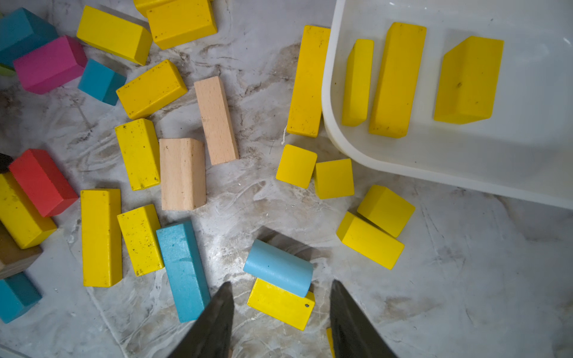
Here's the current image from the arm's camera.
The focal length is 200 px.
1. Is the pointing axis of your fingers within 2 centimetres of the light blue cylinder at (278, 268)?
Nope.
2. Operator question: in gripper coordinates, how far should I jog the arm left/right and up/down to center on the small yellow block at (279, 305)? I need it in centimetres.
0.4 left, 9.9 down
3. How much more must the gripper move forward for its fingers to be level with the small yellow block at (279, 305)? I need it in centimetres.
5.8
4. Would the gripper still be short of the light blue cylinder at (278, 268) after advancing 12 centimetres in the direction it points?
Nope.
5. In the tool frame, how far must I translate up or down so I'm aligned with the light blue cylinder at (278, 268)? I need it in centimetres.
5.7 down
